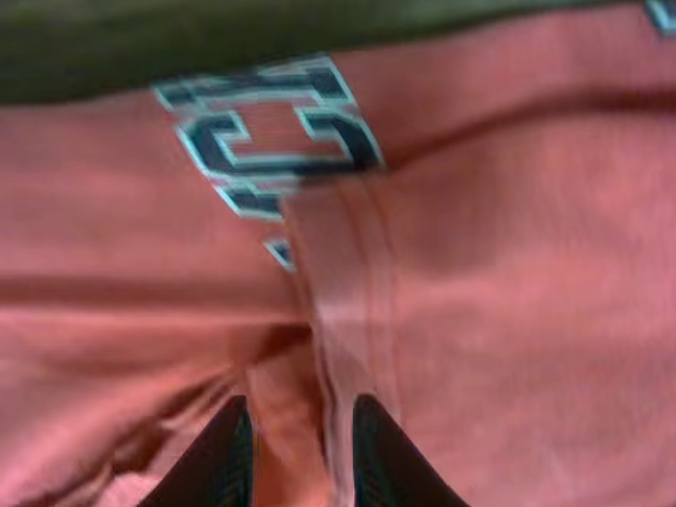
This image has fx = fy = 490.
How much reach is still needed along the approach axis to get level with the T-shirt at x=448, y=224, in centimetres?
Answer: Around 4 centimetres.
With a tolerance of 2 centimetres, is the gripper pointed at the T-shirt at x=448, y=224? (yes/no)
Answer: No.
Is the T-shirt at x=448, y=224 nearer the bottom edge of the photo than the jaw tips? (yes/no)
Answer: No.
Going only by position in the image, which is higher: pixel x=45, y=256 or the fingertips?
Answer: Pixel x=45, y=256.
